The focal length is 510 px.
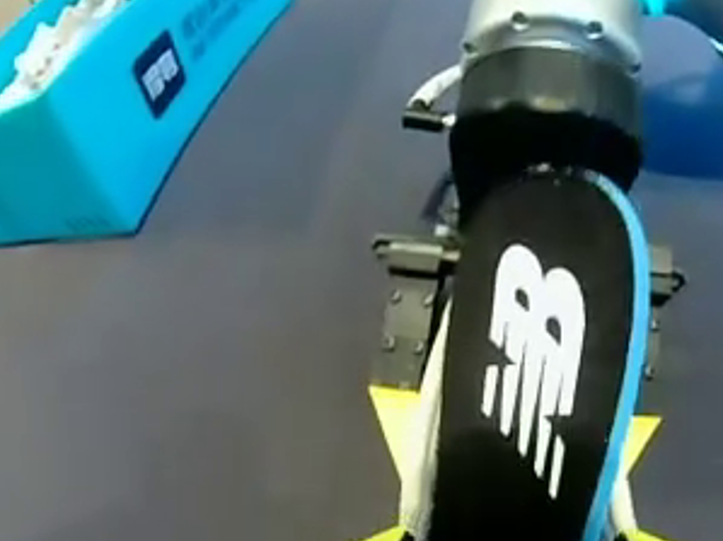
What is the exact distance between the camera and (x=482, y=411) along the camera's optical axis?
0.136 meters

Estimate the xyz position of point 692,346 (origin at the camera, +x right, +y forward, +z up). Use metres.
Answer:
(0.177, 0.232, -0.039)

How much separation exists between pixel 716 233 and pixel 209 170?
37.4 centimetres

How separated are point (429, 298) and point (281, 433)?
0.111 metres

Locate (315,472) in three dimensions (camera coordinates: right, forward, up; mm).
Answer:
(-27, 242, -98)

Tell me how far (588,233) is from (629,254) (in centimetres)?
1.2

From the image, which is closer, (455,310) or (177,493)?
(455,310)

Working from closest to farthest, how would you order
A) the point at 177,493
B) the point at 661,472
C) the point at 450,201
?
the point at 661,472
the point at 177,493
the point at 450,201

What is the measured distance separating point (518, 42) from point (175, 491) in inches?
11.06

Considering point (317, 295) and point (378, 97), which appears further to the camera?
point (378, 97)

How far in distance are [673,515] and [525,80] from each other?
20.3cm

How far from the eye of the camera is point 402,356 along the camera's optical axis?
202mm

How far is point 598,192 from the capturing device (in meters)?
0.120

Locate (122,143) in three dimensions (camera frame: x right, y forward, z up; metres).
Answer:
(-0.183, 0.344, 0.095)

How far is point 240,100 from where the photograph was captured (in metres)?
0.448

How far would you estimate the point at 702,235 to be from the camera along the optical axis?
10.72 inches

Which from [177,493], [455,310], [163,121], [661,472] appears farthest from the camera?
[163,121]

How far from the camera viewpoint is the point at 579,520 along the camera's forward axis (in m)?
0.114

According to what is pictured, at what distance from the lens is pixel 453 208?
317 millimetres

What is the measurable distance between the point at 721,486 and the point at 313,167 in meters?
0.329

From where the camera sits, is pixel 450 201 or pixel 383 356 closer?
pixel 383 356

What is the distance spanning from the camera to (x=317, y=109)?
0.411 m

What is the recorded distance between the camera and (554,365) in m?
0.125
